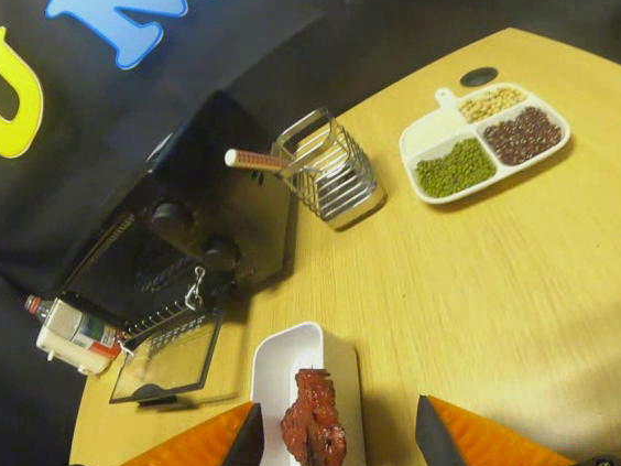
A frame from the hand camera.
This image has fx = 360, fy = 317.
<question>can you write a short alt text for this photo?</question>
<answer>a gripper with orange fingers reaches over a wooden table with a small black oven, a wire basket and some white containers.</answer>
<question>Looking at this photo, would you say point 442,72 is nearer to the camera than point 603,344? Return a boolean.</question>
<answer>False</answer>
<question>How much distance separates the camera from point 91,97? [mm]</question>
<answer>547</answer>
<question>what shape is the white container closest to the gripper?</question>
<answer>a rectangle with rounded corners</answer>
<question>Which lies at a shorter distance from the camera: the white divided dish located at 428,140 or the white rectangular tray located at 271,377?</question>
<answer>white rectangular tray</answer>
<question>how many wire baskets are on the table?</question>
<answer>there's one wire basket.</answer>
